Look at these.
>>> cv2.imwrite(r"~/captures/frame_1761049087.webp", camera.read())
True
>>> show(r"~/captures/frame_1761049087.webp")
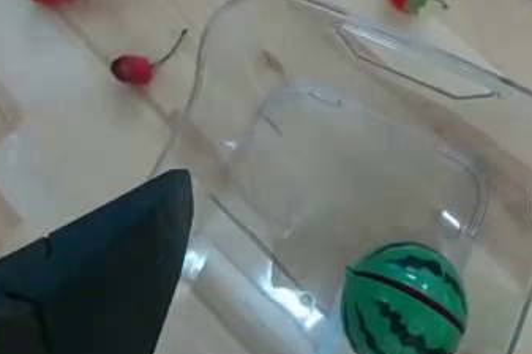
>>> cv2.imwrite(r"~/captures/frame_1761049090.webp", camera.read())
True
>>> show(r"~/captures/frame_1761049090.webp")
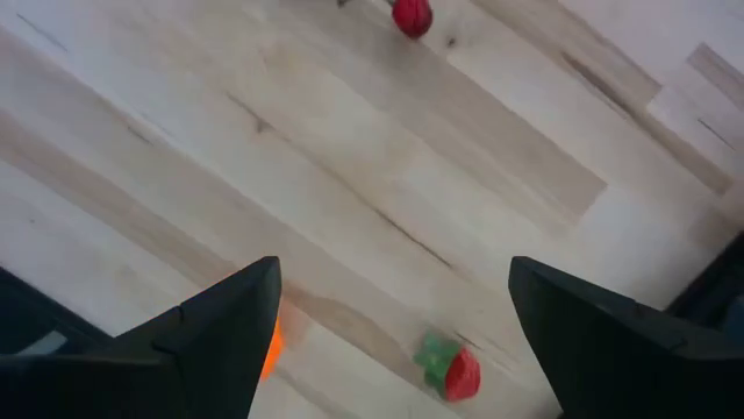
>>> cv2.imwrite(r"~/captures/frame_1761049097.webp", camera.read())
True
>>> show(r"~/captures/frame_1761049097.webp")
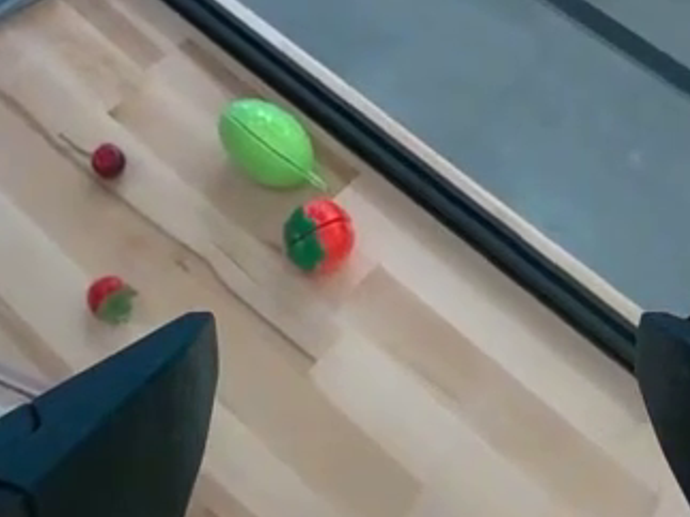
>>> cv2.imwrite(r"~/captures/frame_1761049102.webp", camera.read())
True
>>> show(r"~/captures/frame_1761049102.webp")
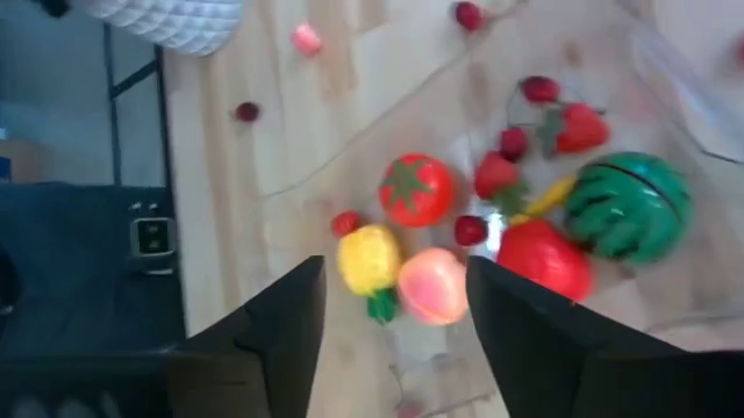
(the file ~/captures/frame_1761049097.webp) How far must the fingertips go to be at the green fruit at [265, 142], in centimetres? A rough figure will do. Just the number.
36

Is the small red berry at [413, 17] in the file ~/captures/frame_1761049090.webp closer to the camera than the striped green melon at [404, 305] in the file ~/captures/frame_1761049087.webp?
yes

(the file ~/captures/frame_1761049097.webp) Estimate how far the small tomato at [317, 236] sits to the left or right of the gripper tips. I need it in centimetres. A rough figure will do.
5 left

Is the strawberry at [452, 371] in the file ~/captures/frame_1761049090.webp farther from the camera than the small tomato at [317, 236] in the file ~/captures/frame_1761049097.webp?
no

